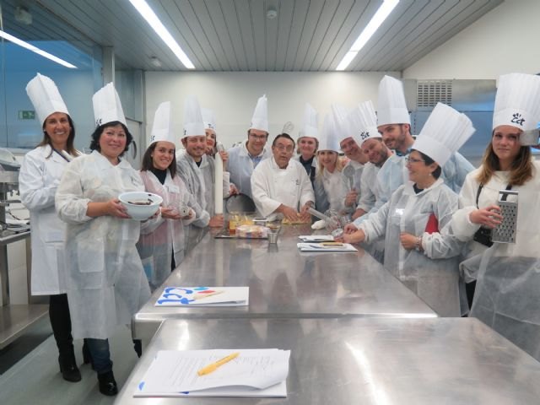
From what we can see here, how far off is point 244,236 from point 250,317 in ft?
3.71

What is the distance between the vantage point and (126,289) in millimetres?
1922

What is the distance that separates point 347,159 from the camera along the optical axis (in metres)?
3.35

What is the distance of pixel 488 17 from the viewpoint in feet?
13.9

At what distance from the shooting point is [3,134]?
345cm

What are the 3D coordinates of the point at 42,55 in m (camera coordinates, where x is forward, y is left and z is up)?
(4.50, 2.56, 1.66)

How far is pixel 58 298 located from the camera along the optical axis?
209cm

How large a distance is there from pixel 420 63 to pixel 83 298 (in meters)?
5.69

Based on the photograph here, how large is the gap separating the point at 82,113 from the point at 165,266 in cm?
362

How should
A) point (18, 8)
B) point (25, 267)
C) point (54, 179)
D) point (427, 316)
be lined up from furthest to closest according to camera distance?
point (18, 8)
point (25, 267)
point (54, 179)
point (427, 316)

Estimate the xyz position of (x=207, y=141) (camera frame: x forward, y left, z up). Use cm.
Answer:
(299, 47, 46)

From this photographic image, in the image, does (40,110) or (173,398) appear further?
(40,110)

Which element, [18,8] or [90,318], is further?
[18,8]

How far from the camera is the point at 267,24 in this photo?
4484mm

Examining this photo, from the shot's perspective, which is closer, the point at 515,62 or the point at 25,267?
the point at 25,267

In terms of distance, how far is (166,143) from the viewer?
228 cm

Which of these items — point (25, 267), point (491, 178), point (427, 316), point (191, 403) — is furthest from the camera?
point (25, 267)

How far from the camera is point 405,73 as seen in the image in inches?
255

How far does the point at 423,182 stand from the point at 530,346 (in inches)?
30.6

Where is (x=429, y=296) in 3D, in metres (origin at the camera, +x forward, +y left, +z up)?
(1.78, -0.71, -0.42)

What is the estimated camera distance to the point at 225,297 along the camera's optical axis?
44.1 inches

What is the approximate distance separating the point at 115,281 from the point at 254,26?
11.9 feet

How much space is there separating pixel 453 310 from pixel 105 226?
161cm
